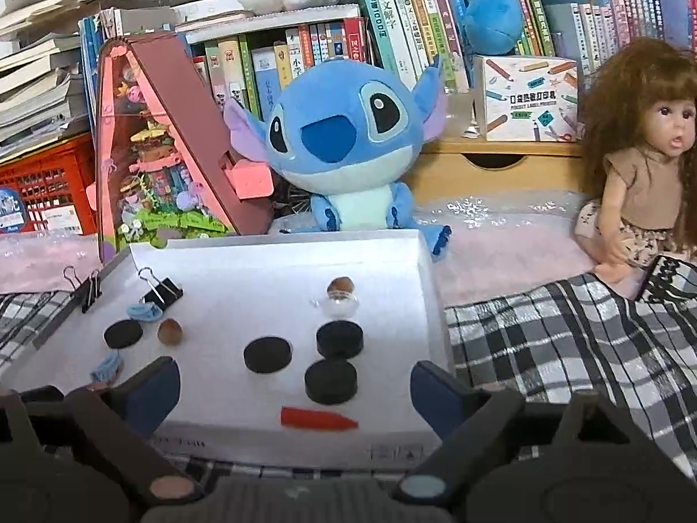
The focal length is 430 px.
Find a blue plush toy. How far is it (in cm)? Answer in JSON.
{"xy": [347, 128], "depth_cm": 34.2}
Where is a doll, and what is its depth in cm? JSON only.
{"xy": [655, 136], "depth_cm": 29.1}
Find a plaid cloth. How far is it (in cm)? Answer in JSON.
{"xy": [626, 357], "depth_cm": 23.7}
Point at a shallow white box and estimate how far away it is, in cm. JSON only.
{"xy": [247, 287], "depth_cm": 38.5}
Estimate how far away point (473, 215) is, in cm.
44.6
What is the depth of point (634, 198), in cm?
33.4
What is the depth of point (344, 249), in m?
0.395
